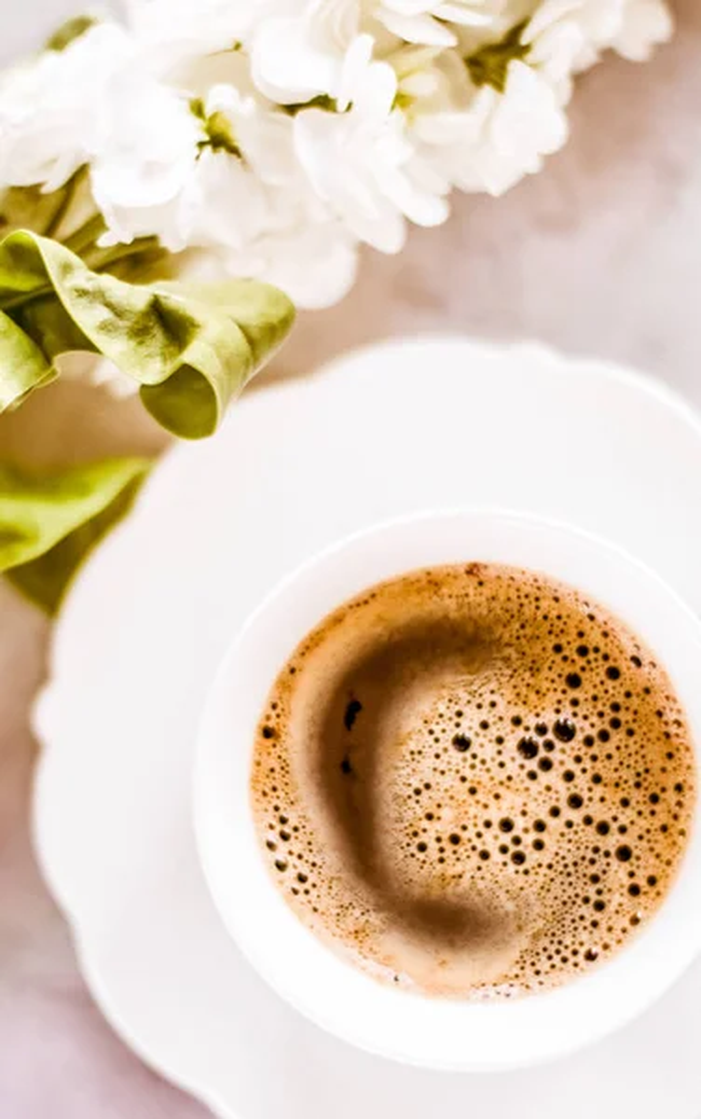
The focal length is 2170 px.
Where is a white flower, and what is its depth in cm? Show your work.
Location: (368, 161)
Opposite edges: (366, 43), (398, 250)
Span in the image = sqrt((398 - 366)**2 + (250 - 43)**2) = 209 px
Actual span ~ 3.1 cm
Distance = focal length * actual span / span in the image = 2170 * 3.1 / 209 = 32.2 cm
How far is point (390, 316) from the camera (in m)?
0.376
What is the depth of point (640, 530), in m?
0.347
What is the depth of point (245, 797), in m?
0.351
